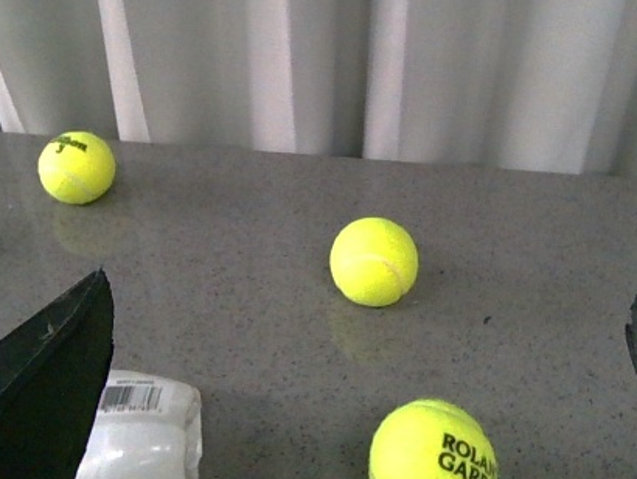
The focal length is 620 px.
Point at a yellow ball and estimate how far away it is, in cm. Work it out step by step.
Position in the image: (431, 464)
Edges: (370, 459), (494, 459)
Apparent size = 494 - 370 = 124 px
Actual size: about 6.4 cm
Depth = focal length * actual size / apparent size = 620 * 6.4 / 124 = 32.0 cm
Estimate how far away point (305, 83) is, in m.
0.64
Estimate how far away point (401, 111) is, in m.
0.64
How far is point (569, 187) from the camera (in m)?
0.64
